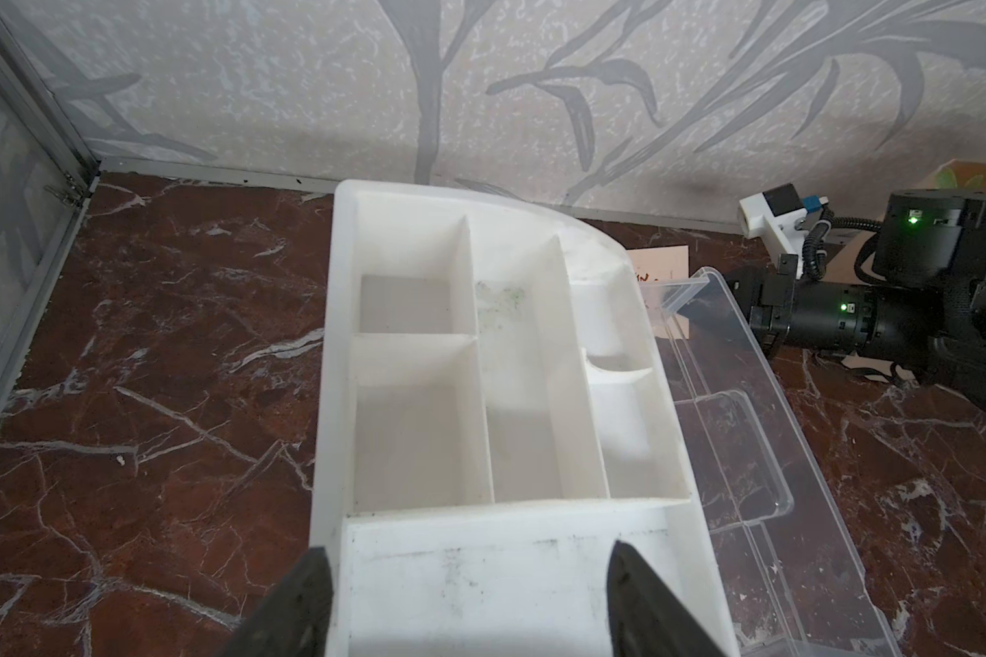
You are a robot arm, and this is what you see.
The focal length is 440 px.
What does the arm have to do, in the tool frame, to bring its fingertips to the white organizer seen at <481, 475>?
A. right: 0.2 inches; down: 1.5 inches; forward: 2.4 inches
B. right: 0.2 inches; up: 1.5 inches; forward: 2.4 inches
A
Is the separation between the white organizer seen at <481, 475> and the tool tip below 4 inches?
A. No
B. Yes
B
